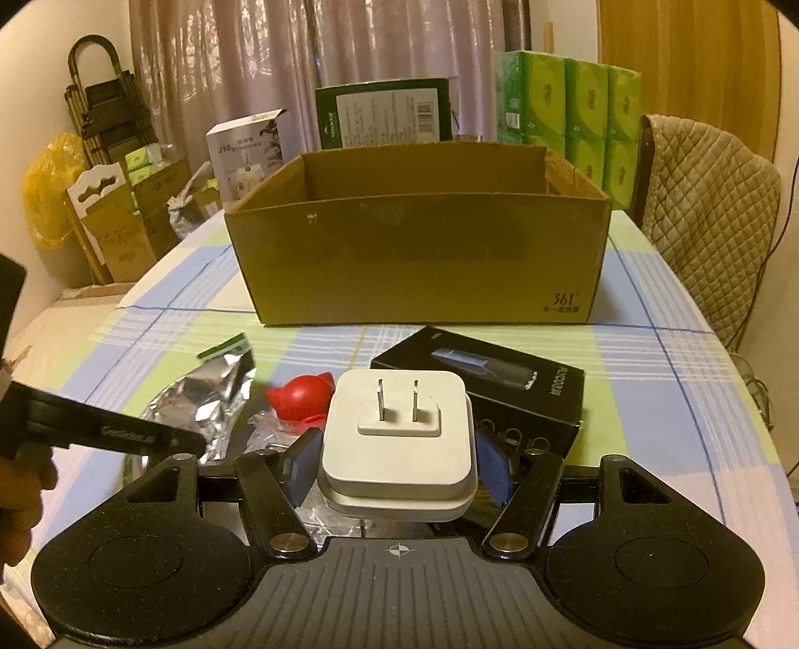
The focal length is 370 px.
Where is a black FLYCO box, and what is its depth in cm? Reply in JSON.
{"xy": [525, 400], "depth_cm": 19.8}
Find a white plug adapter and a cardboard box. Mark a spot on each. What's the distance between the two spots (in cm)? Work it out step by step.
White plug adapter: pixel (398, 454), depth ≈ 11.5 cm
Cardboard box: pixel (445, 230), depth ≈ 28.7 cm
Gap across the image ≈ 13.1 cm
Depth gap = 28.7 - 11.5 = 17.2 cm
Total distance = √(gap across the image² + depth gap²) = √(13.1² + 17.2²) = 21.6 cm
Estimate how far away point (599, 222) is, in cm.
26.6
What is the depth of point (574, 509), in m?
0.196
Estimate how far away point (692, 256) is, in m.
0.604
